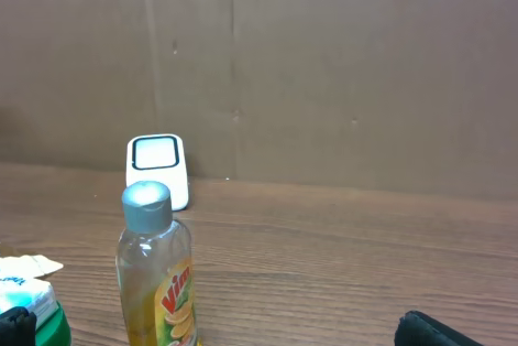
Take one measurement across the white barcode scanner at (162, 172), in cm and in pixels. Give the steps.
True span ≈ 8.9 cm
Edge pixels: (127, 172), (186, 172)
Span in the image = 186 - 127 = 59 px
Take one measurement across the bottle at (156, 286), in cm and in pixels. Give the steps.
True span ≈ 5.0 cm
Edge pixels: (120, 290), (192, 283)
Span in the image = √((192 - 120)² + (290 - 283)²) = 72 px
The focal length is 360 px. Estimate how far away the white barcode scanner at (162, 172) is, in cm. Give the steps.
Distance = focal length × true span / span in the image = 360 × 8.9 / 59 = 54.3 cm
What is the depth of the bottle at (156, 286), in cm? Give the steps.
Distance = focal length × true span / span in the image = 360 × 5.0 / 72 = 25.0 cm
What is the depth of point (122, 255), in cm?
23.9
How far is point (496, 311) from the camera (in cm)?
34.3
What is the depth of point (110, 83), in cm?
64.4
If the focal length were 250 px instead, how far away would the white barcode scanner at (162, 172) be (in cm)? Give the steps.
Distance = focal length × true span / span in the image = 250 × 8.9 / 59 = 37.7 cm
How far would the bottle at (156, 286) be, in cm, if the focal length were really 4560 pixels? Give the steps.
Distance = focal length × true span / span in the image = 4560 × 5.0 / 72 = 316.7 cm
